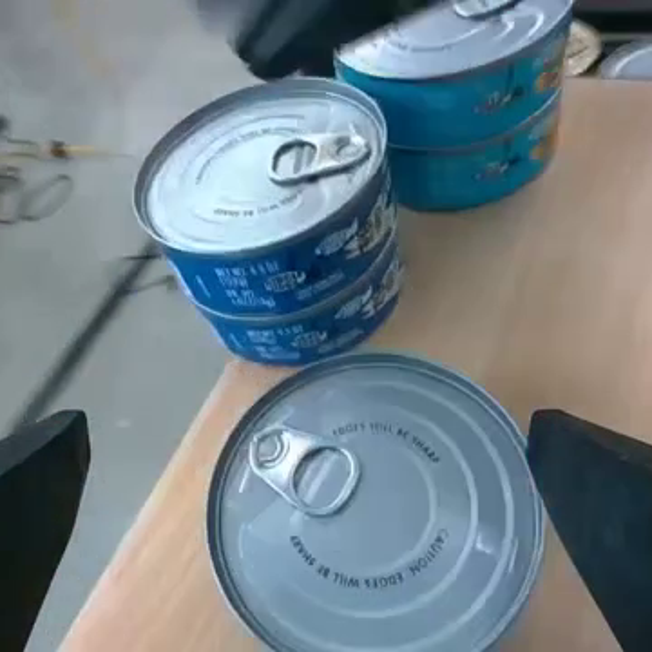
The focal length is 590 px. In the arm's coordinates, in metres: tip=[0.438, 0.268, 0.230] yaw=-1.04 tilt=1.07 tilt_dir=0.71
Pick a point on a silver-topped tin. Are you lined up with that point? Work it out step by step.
Silver-topped tin: at (372, 498)
Spot straight below the gripper: (362, 526)
Error right in the image: about 0.004 m
Error up in the image: about 0.006 m
Image right, in the arm's axes = (cos(yaw), sin(yaw)) = (cos(-1.04), sin(-1.04)) = (0.506, -0.862)
Image up, in the arm's axes = (-sin(yaw), cos(yaw)) = (0.862, 0.506)
Move = error right * image right + error up * image up = 0.004 * (0.506, -0.862) + 0.006 * (0.862, 0.506) = (0.007, 0.000) m
Target = tip + move = (0.438, 0.268) + (0.007, 0.000) = (0.445, 0.268) m
Length of the move = sqrt(0.007^2 + 0.000^2) = 0.007 m
Lined up (within 0.02 m)? 0.007 < 0.02, so yes
